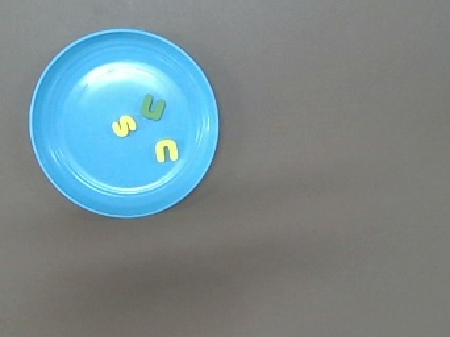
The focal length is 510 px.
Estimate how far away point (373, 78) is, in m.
0.553
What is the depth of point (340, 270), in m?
0.596
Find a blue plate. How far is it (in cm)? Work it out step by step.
Location: (125, 105)
Edge pixels: (30, 123), (217, 123)
Apparent span = 217 − 30 = 187 px
True span ≈ 19.5 cm
Depth = focal length × true span / apparent span = 510 × 19.5 / 187 = 53.2 cm
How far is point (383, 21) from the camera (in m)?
0.541
